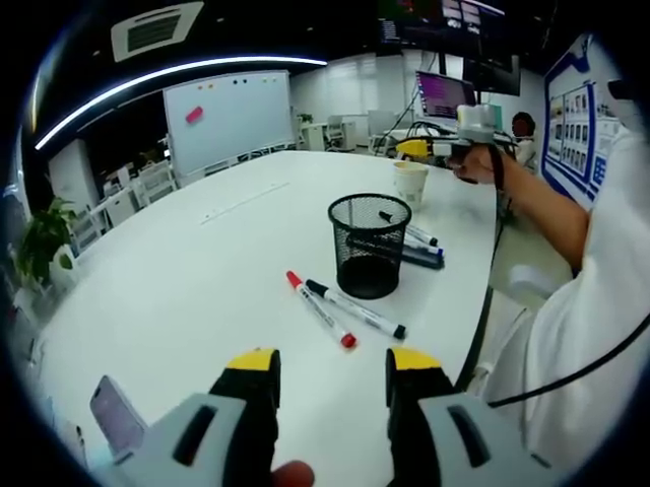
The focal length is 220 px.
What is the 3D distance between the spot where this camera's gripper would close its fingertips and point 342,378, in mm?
85

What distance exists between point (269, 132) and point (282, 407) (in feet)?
5.107

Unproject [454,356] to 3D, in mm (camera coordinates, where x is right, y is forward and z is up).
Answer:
(123, 169, -111)

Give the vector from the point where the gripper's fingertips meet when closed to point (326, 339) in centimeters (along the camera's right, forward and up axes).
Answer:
(-0.4, 8.3, -4.6)

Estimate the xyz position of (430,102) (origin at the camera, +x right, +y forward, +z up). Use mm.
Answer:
(399, 663, 591)

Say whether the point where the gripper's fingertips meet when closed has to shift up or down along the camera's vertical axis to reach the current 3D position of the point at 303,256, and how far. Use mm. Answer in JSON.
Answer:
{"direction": "up", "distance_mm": 36}

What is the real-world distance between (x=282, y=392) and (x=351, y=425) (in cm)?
7.0

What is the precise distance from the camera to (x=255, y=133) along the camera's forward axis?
1.242m

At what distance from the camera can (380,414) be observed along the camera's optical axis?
0.136 meters

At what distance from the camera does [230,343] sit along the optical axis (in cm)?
20.4

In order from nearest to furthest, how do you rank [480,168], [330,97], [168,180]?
[480,168] < [168,180] < [330,97]

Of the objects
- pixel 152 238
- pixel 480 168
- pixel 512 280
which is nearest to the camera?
pixel 480 168

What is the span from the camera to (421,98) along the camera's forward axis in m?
0.656

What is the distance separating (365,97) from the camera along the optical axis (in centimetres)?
414.8

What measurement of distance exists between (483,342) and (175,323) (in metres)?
0.471

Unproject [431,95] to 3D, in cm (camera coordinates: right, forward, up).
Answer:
(40.7, 65.0, 62.5)

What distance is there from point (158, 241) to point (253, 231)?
0.298m

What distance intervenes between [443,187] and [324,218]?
14.57 inches

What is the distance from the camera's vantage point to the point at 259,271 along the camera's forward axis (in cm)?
30.5

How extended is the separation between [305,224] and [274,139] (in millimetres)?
1257

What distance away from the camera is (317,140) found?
3.997 metres

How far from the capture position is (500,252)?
1.414 m

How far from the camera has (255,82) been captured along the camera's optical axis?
105.9 centimetres

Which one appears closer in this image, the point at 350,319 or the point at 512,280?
the point at 350,319

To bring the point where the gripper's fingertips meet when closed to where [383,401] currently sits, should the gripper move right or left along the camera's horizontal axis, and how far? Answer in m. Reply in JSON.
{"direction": "right", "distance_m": 0.047}

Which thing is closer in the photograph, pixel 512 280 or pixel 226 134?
pixel 512 280

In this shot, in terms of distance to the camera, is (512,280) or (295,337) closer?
(295,337)
